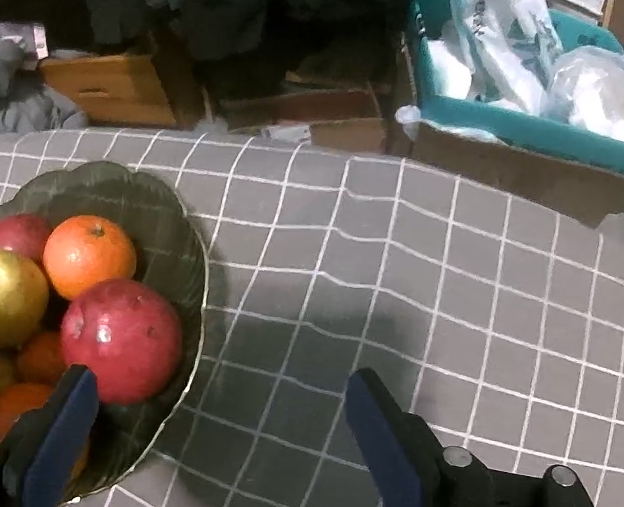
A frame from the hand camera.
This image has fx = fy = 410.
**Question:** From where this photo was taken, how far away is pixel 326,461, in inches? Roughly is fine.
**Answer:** around 7 in

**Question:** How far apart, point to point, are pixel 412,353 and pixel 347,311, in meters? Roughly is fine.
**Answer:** around 0.05 m

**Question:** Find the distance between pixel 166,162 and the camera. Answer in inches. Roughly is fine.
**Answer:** around 12 in

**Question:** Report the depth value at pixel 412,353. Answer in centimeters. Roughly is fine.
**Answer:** around 22 cm

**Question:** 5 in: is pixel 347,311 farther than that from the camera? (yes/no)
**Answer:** yes

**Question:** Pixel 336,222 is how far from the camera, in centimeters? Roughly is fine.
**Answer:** around 26 cm

